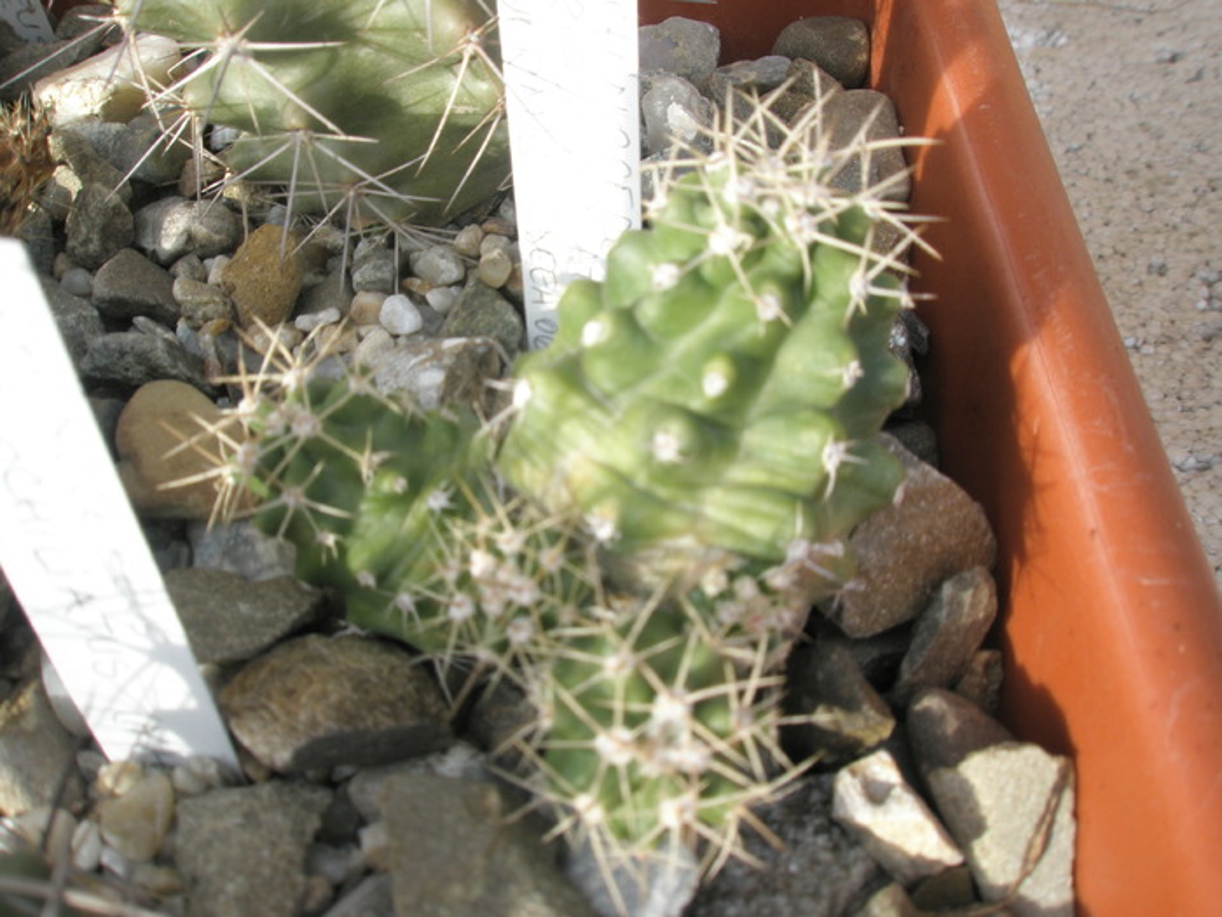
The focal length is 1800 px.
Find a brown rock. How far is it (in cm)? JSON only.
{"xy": [912, 549], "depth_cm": 22.6}
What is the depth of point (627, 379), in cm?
18.6
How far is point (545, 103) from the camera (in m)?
0.230
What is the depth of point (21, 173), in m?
0.252
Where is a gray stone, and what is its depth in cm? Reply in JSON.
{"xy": [334, 704], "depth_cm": 20.1}
